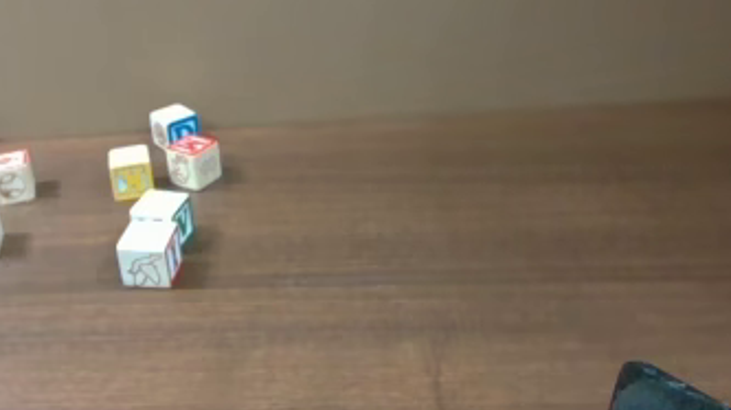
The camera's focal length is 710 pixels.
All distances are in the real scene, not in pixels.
point [407, 207] → point [409, 343] length - 0.138 m.
point [620, 126] depth (from camera) - 0.613 m.
excess range of point [126, 126] relative to point [409, 343] - 0.231 m.
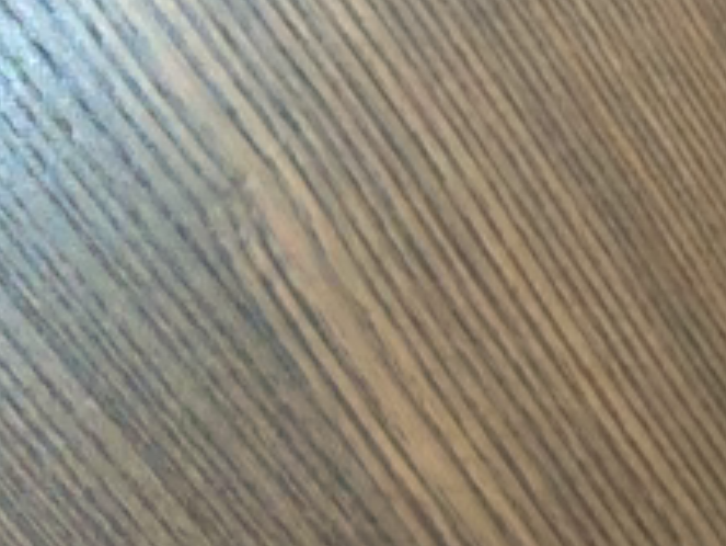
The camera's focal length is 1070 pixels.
point [418, 383] → point [142, 175] length - 0.047 m.
point [142, 175] depth (from camera) - 0.148 m.
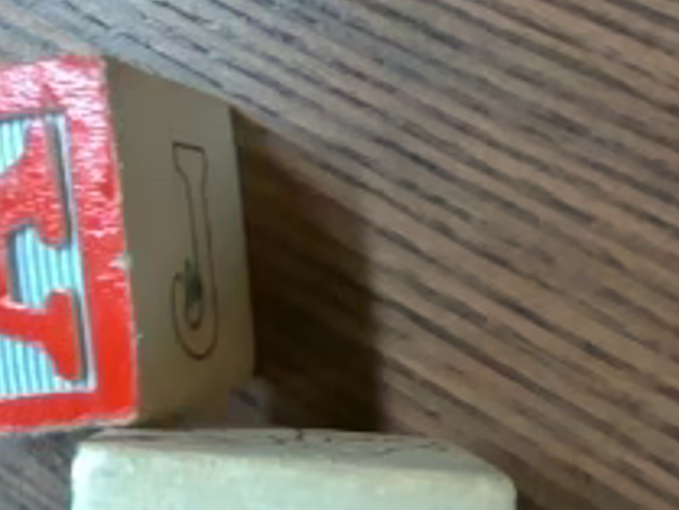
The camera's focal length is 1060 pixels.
point [401, 43] → point [677, 404] length - 0.044 m.
point [268, 50] depth (from camera) - 0.110 m.
